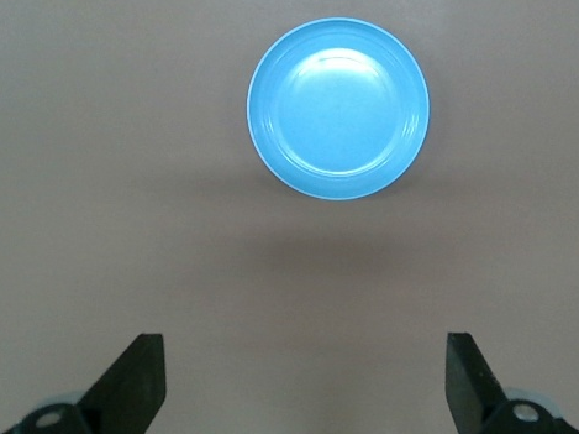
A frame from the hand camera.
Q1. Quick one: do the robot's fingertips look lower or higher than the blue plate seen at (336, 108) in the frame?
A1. lower

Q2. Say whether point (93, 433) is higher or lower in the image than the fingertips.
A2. lower

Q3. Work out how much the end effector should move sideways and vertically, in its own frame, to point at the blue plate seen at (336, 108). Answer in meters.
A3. right 0.009, then up 0.090

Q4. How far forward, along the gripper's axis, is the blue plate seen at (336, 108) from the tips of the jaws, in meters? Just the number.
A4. 0.377

